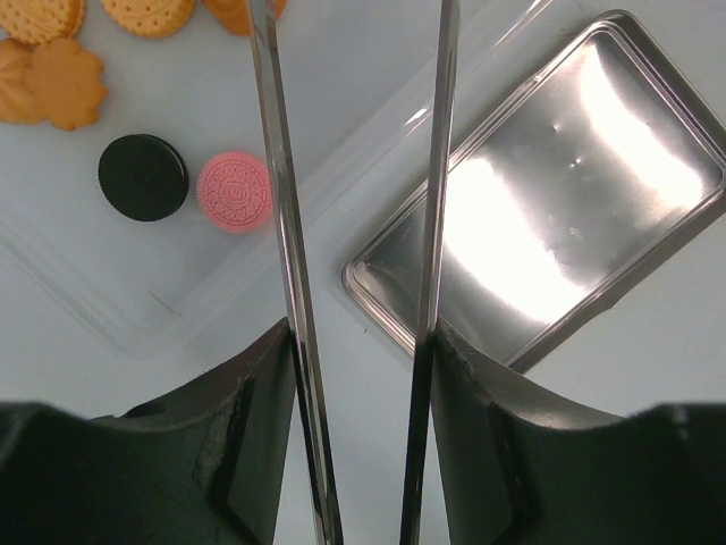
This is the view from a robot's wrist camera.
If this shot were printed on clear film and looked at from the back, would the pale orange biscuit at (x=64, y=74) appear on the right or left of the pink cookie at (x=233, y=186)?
Right
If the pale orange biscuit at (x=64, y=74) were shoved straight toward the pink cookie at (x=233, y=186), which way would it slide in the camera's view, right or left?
Right
